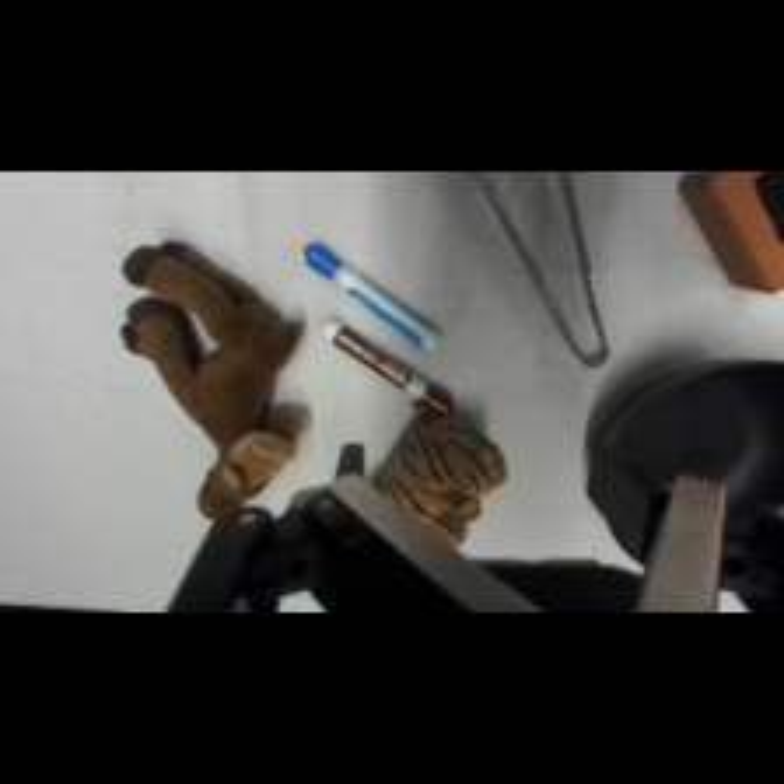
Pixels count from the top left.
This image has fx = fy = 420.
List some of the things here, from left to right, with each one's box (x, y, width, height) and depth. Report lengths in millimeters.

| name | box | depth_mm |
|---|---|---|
| brown plush toy | [122, 242, 186, 276] | 331 |
| blue marker | [304, 245, 137, 105] | 329 |
| brown marker | [322, 318, 133, 98] | 340 |
| brown plush toy | [378, 410, 130, 136] | 324 |
| orange box | [679, 172, 105, 122] | 262 |

